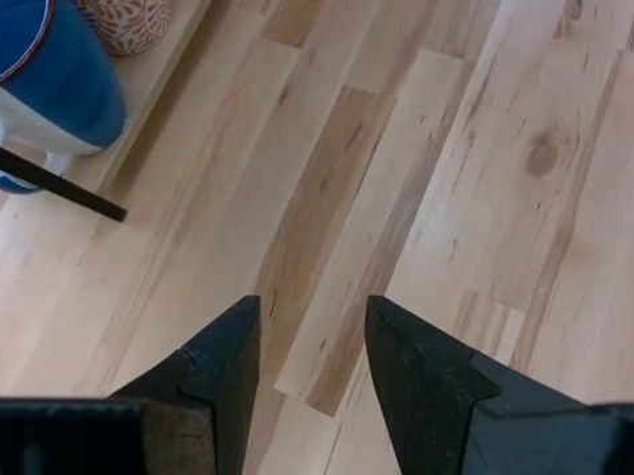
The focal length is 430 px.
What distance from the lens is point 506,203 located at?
30.7 cm

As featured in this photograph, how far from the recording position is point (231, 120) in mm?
338

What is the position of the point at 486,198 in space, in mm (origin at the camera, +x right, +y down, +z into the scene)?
(118, -27, 309)

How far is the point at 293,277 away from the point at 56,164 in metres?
0.18

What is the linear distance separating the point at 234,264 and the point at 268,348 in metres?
0.07

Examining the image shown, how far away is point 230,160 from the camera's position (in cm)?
33.0

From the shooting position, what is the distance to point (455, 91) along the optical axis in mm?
331

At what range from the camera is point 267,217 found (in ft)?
1.04

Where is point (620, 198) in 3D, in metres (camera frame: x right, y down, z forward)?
(0.203, -0.026, 0.303)

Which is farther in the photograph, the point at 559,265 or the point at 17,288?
the point at 17,288

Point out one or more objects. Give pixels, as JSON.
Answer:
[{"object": "blue mug", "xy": [0, 66]}]

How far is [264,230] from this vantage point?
315 mm

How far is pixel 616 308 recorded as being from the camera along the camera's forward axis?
0.29 m

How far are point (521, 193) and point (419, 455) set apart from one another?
26.9cm

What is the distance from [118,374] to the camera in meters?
0.30

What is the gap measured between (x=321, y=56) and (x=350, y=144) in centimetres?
8.2

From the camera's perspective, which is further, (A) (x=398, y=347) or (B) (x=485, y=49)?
(B) (x=485, y=49)

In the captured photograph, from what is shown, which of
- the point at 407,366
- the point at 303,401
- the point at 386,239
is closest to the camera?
the point at 407,366
